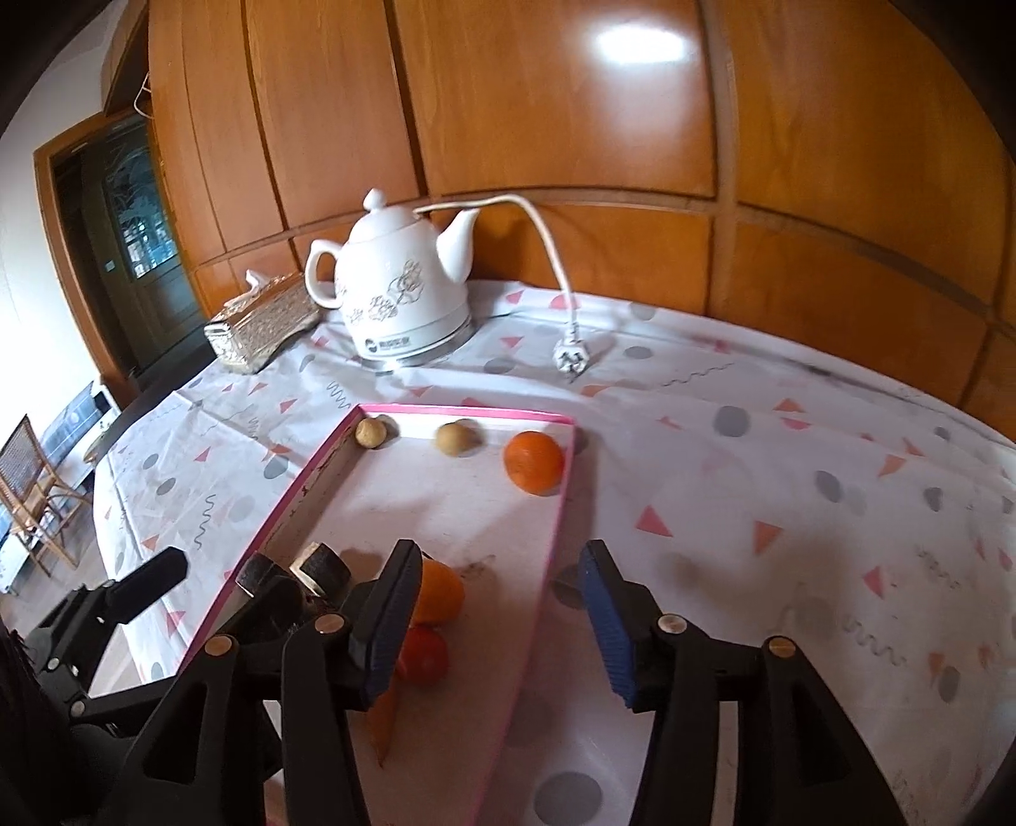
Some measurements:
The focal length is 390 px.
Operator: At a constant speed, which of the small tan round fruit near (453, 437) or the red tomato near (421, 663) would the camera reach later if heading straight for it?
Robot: The small tan round fruit
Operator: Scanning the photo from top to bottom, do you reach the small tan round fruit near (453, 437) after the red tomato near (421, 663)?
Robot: No
